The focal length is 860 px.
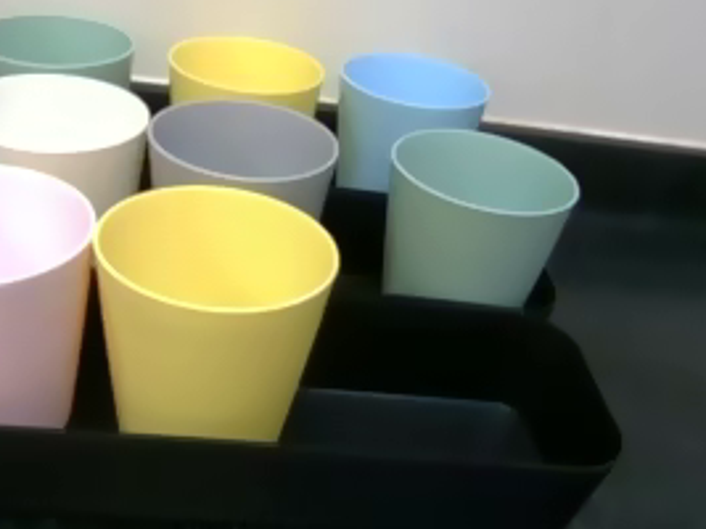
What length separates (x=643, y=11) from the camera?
1.551 ft

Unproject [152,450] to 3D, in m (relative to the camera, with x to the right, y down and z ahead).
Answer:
(-0.061, 0.056, 0.254)

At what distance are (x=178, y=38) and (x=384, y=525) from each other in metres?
0.291

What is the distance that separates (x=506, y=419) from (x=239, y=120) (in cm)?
16.6

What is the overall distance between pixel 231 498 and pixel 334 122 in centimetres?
26.0

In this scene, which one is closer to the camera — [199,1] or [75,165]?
[75,165]

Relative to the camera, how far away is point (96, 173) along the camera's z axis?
317 millimetres

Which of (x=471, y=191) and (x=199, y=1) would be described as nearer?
(x=471, y=191)

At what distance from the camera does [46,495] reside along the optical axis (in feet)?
0.859

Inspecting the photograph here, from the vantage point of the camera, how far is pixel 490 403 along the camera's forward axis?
0.350m

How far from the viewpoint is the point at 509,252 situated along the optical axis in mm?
333

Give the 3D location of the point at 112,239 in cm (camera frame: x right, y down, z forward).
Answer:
(-7.5, -0.8, 26.5)

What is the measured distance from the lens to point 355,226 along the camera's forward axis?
1.340 ft

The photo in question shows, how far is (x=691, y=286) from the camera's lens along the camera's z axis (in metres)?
0.478

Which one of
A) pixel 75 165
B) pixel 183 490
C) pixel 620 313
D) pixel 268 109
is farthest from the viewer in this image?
pixel 620 313

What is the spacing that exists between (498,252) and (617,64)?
20.8 centimetres

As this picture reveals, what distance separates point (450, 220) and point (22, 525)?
0.183 meters

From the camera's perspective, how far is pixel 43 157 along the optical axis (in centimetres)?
30.4

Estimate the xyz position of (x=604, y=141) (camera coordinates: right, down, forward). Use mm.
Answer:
(144, -70, 502)

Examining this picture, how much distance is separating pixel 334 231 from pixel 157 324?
0.589 ft

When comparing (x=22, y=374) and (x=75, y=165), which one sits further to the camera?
(x=75, y=165)

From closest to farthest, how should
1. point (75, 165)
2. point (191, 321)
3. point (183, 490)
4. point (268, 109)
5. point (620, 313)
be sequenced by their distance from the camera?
point (191, 321) < point (183, 490) < point (75, 165) < point (268, 109) < point (620, 313)

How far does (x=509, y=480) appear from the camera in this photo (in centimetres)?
27.1
